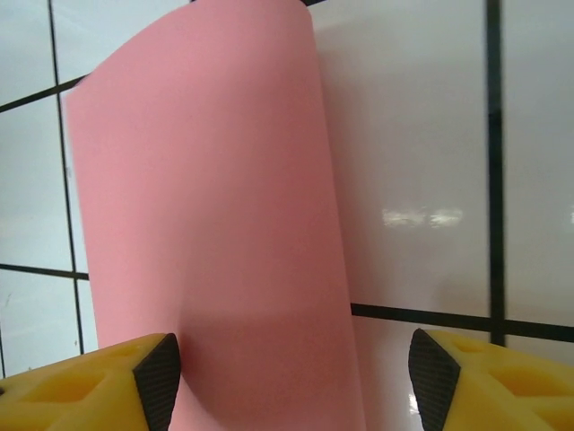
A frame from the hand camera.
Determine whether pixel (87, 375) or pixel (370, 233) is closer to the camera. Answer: Pixel (87, 375).
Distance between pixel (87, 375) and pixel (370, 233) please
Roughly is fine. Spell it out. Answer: Three inches.
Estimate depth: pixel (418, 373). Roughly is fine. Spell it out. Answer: Three inches.
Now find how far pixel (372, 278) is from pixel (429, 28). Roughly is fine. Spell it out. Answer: Three inches.
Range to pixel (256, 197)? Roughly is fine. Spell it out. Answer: Four inches.
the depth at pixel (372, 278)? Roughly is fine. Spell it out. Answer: Four inches.
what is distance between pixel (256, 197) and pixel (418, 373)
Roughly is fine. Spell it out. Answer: Two inches.
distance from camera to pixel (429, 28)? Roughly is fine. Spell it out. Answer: Four inches.
